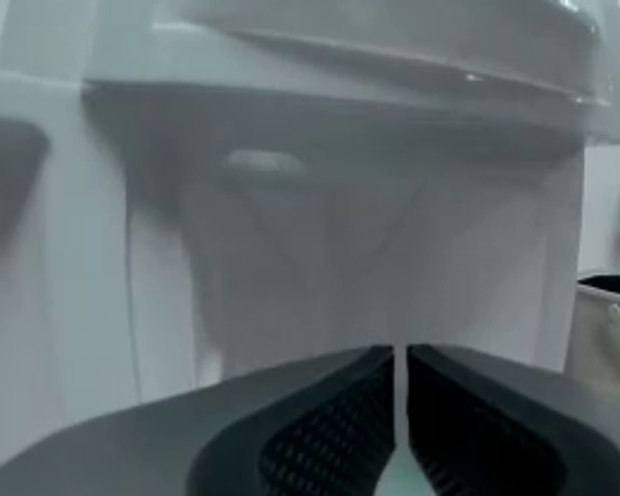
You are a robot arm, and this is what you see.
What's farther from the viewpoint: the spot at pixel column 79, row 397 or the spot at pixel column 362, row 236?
The spot at pixel column 362, row 236.

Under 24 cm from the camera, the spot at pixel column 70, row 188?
Yes.

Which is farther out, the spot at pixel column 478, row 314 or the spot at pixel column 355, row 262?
The spot at pixel column 355, row 262.

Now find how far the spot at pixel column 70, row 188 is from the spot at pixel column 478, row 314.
30.5 cm.

